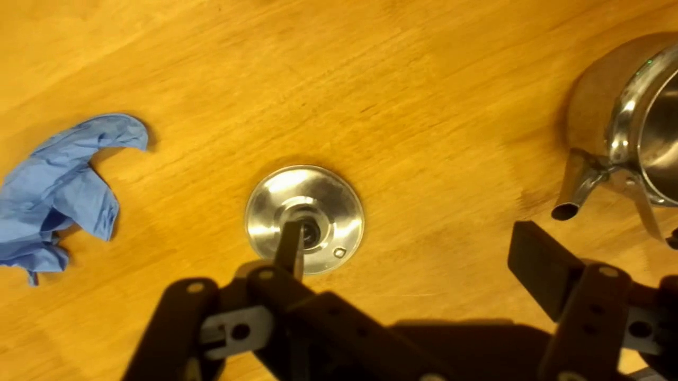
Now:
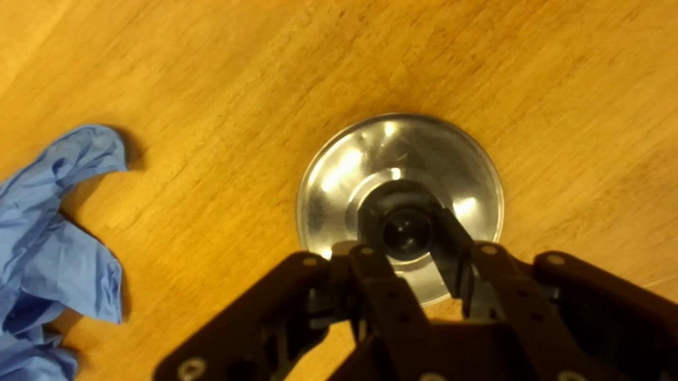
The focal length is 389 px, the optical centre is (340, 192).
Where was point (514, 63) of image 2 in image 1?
[388, 161]
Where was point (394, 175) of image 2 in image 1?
[308, 201]
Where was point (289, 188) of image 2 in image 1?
[244, 189]
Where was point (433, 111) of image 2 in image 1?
[339, 172]
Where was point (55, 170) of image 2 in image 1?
[99, 140]
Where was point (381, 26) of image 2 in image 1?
[323, 118]
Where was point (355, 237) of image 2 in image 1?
[274, 229]
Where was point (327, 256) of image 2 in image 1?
[255, 235]
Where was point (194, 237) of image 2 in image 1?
[174, 201]
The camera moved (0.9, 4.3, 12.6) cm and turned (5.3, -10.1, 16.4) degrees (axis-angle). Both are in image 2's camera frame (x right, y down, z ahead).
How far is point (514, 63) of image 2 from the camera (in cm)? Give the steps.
In image 1: (388, 161)
Lens distortion: small
Without the rotation = (388, 161) rotated by (-5.3, 10.1, -16.4) degrees = (453, 174)
Parallax in y = 174 - 63 = 111 px
Pixels from centre = 174 - 192 = -18 px
Depth = (focal length * move down - pixels from centre * move ahead) / parallax = (389 * 4.3 - (-18) * 12.6) / 111 = (1672.7 - (-226.8)) / 111 = 1899.5 / 111 = 17.1 cm
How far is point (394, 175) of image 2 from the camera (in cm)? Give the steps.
In image 1: (308, 201)
Lens distortion: small
Without the rotation = (308, 201) rotated by (-5.3, 10.1, -16.4) degrees = (385, 236)
Parallax in y = 236 - 175 = 61 px
Pixels from centre = 236 - 192 = 44 px
Depth = (focal length * move down - pixels from centre * move ahead) / parallax = (389 * 4.3 - 44 * 12.6) / 61 = (1672.7 - 554.4) / 61 = 1118.3 / 61 = 18.3 cm
